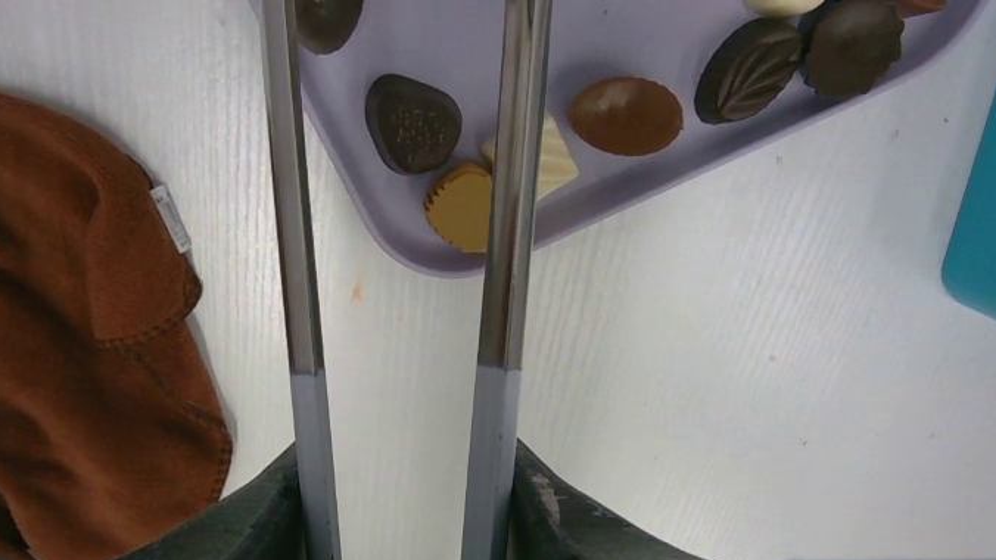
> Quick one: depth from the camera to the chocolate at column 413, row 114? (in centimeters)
Approx. 20.4 cm.
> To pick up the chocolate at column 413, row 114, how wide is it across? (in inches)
Approx. 1.2 in.
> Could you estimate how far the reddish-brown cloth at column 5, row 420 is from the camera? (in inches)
Approx. 9.0 in.
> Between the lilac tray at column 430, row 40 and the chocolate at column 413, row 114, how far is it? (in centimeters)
Approx. 2.7 cm.
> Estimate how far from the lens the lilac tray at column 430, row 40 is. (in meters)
Approx. 0.207 m.
